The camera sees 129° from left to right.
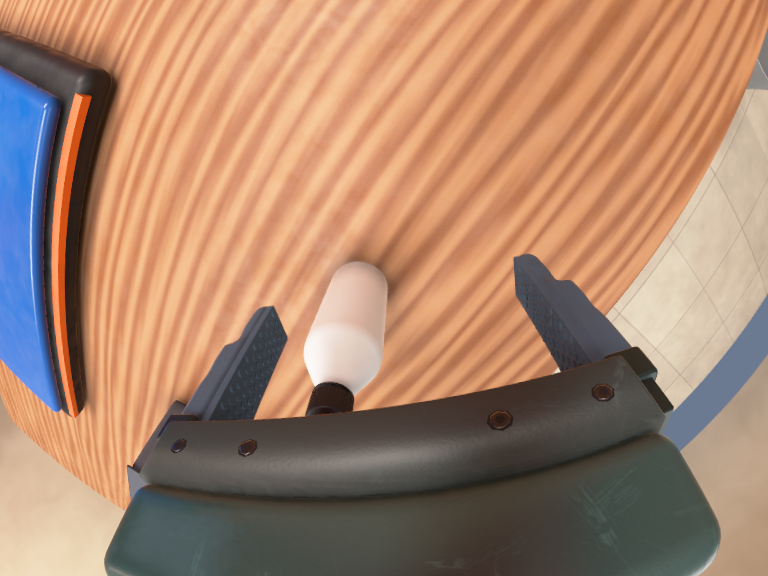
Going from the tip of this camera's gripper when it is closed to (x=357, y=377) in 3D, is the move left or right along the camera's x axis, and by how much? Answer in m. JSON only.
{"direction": "left", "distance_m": 0.023}

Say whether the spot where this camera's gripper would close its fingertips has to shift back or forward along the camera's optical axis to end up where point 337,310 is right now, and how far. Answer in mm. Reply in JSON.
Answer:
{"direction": "forward", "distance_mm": 118}

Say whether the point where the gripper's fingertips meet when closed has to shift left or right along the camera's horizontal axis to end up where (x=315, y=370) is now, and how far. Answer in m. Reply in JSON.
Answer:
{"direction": "left", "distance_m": 0.053}

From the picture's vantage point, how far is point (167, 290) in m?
0.399

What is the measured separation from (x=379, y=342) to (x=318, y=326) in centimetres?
4.9

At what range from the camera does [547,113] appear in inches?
11.34

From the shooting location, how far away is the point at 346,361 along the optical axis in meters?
0.234

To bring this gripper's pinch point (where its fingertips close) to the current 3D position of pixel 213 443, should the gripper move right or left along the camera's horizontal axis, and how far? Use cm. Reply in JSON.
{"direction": "left", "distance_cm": 4.2}

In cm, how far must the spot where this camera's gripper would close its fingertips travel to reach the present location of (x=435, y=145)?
22.1

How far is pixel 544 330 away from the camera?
0.366ft

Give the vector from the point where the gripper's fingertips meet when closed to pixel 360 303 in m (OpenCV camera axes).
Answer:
(-0.024, 0.007, 0.133)

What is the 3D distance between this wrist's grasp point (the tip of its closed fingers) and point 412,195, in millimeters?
210

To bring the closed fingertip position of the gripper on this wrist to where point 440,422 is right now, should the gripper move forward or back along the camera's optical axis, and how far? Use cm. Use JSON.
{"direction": "back", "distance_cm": 9.4}

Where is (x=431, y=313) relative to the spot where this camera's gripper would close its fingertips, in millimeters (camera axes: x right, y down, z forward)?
(51, 24, 242)

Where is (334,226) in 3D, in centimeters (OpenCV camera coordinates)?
(-5.2, -6.5, 35.4)

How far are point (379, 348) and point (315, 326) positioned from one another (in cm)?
5.3

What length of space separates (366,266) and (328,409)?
186mm

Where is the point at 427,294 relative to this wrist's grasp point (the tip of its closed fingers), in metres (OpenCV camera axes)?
(0.045, 0.002, 0.232)

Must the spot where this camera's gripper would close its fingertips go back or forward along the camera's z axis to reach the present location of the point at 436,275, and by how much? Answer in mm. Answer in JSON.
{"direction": "forward", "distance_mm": 221}

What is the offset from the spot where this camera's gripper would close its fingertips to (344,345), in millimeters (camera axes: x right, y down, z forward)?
(-33, 36, 88)
